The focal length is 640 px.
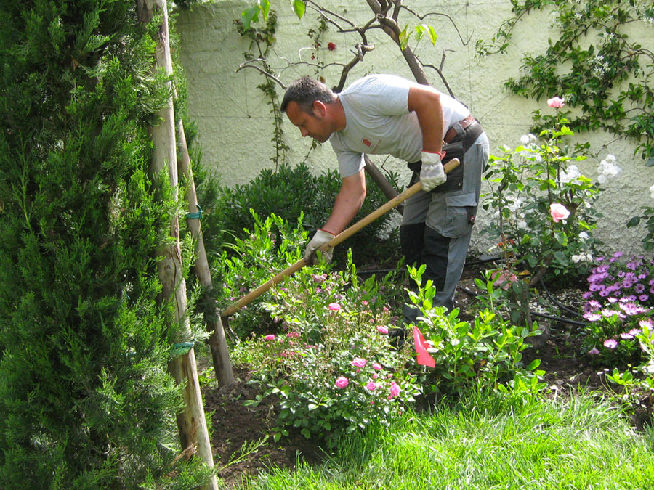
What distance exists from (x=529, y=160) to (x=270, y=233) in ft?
5.96

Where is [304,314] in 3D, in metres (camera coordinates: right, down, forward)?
(-0.11, 0.34, 3.18)

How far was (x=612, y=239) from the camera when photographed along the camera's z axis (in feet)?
15.9

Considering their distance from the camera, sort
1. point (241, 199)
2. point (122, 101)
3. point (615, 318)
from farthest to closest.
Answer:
1. point (241, 199)
2. point (615, 318)
3. point (122, 101)

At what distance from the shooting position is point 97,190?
1964 millimetres

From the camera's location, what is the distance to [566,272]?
4212mm

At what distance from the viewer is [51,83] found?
6.46 ft

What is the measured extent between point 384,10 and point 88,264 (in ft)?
10.5

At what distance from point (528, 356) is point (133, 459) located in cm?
229

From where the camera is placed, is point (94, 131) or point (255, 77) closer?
point (94, 131)

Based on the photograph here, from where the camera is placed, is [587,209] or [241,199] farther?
[241,199]

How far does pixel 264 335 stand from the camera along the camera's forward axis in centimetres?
396

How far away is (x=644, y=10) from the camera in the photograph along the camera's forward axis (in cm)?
456

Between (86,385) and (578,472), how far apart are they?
1.82m

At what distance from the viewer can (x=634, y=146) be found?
4.72 meters

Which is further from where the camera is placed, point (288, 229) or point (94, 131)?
point (288, 229)

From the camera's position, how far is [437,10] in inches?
207

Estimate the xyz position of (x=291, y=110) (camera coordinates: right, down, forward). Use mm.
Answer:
(-194, -728, 3491)

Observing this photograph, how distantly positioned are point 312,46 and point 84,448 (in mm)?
4460

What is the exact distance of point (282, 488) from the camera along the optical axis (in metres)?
2.42

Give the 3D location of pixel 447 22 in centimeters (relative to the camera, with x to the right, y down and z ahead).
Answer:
(99, -183, 526)

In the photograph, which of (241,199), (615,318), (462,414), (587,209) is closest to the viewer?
(462,414)

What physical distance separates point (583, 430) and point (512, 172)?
1.74m
